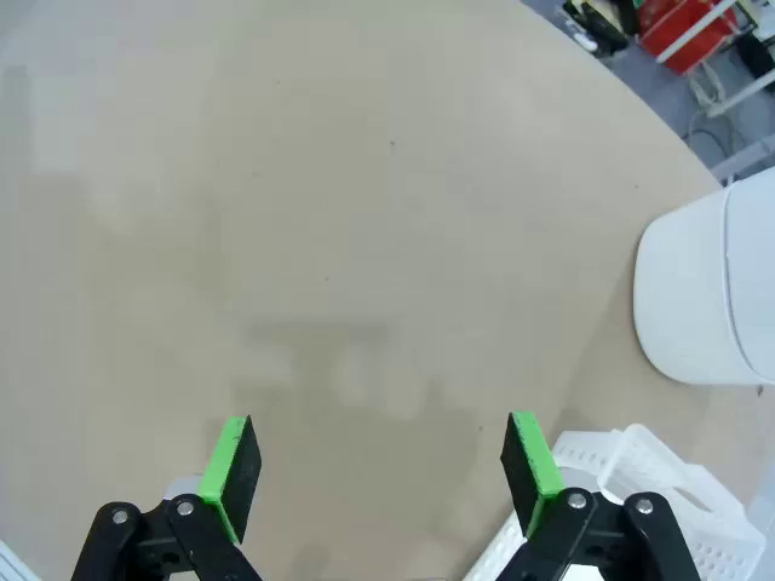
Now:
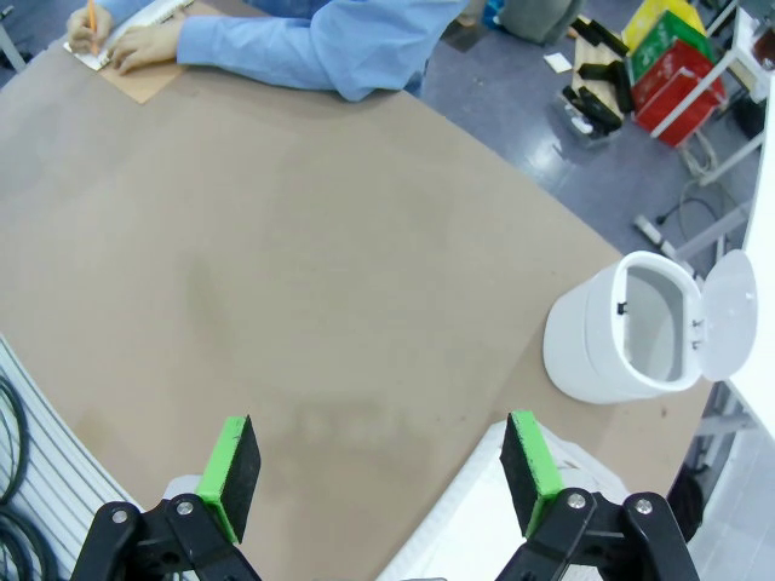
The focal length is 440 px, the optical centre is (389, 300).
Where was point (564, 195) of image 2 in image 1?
hidden
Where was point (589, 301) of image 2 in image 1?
[730, 231]
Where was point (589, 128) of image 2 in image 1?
[593, 46]
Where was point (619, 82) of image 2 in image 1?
[622, 3]
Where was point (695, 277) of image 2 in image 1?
hidden
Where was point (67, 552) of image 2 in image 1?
out of view
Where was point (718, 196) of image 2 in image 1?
[726, 130]
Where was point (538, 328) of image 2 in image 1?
[624, 270]
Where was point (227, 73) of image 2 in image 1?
out of view
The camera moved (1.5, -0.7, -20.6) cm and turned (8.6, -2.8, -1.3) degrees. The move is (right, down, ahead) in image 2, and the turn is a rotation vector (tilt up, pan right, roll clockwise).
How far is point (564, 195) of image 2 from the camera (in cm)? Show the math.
Match in image 1: hidden, so can't triangulate
Depth ≈ 164.8 cm
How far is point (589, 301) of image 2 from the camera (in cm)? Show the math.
Match in image 1: (730, 231)
Lens distortion: too large to triangulate
Depth ≈ 40.0 cm
